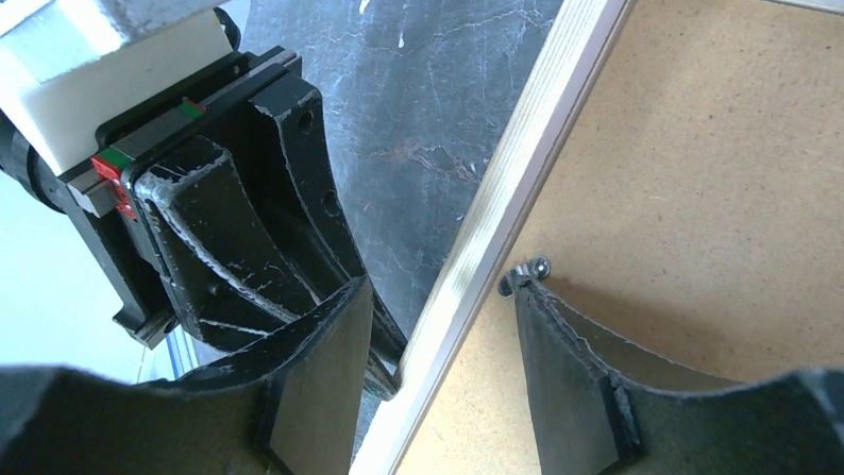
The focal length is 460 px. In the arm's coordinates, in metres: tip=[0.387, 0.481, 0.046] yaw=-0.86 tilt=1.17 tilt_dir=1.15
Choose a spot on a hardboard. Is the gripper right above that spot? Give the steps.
Hardboard: pixel (714, 219)
Going straight down, the gripper lands at: (484, 285)
Error right in the picture ≈ 0.072 m
Error up in the picture ≈ 0.017 m
Picture right, in the arm's axes = (cos(yaw), sin(yaw)) = (cos(-0.86), sin(-0.86)) = (0.652, -0.758)
Picture up, in the arm's axes = (-sin(yaw), cos(yaw)) = (0.758, 0.652)
Move = error right × picture right + error up × picture up = 0.072 × (0.652, -0.758) + 0.017 × (0.758, 0.652) = (0.060, -0.043) m
Target = tip + move = (0.387, 0.481) + (0.060, -0.043) = (0.447, 0.438) m
Distance to move = √(0.060² + (-0.043)²) = 0.074 m
Lined up (within 0.02 m)? 0.074 ≥ 0.02, so no
